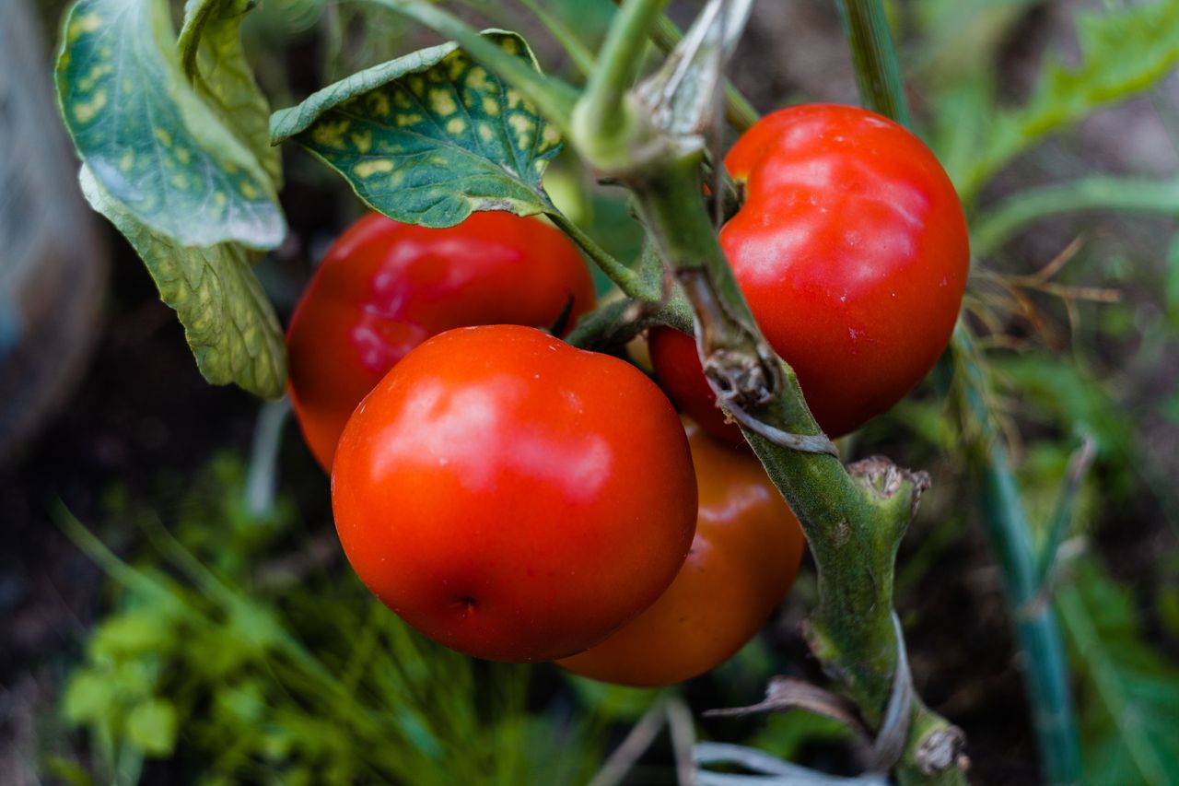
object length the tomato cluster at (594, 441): 14 centimeters
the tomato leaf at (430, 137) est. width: 4 centimeters
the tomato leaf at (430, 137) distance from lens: 30 centimeters
